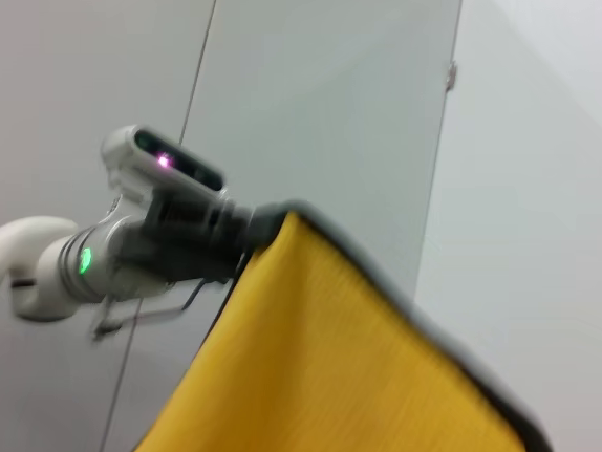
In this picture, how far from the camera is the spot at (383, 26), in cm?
103.2 cm
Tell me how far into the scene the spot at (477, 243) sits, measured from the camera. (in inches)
36.3 in
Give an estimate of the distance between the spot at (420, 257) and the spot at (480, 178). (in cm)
15.8 cm
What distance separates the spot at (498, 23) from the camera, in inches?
40.7 in
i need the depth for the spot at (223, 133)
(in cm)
86.4 cm
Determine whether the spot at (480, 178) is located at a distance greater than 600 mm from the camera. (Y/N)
Y
